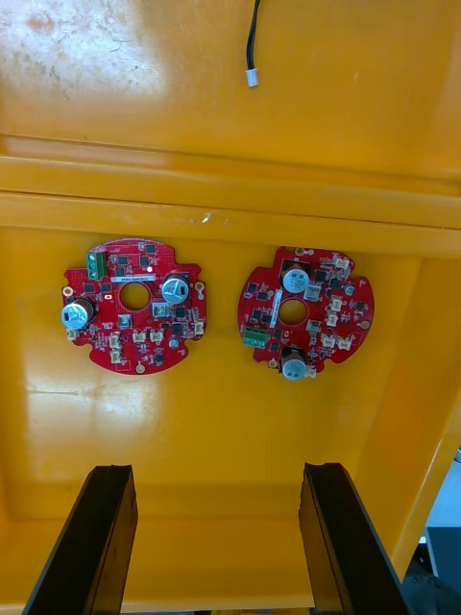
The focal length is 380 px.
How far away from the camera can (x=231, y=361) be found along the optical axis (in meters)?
0.277

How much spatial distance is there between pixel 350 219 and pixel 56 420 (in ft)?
0.831

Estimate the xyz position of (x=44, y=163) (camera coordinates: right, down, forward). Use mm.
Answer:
(-74, -56, 158)

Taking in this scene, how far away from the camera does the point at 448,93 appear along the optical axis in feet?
0.715

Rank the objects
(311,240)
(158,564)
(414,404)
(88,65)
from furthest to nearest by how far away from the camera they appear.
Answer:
(158,564) > (414,404) > (88,65) > (311,240)

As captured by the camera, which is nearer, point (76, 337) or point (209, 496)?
point (76, 337)

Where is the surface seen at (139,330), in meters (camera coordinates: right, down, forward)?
(-0.054, 0.021, 0.248)

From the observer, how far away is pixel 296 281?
23.2 centimetres

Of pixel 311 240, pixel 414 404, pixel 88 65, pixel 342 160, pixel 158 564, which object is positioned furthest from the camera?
pixel 158 564

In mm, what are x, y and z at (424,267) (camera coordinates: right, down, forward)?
(140, -21, 258)

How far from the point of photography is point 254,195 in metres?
0.170

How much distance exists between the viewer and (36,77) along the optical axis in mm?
200

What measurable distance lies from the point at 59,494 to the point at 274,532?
7.56 inches

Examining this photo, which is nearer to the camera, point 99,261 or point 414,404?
point 99,261

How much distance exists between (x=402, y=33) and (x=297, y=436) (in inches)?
11.14

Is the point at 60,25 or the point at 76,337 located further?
the point at 76,337

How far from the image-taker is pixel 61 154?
0.699 ft

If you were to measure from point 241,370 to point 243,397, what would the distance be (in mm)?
25

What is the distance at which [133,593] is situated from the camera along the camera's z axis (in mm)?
287

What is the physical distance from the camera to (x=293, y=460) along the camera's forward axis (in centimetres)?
32.1

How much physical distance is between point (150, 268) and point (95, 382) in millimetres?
100

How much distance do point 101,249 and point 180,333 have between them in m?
0.074

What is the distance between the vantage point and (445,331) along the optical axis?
23.8cm
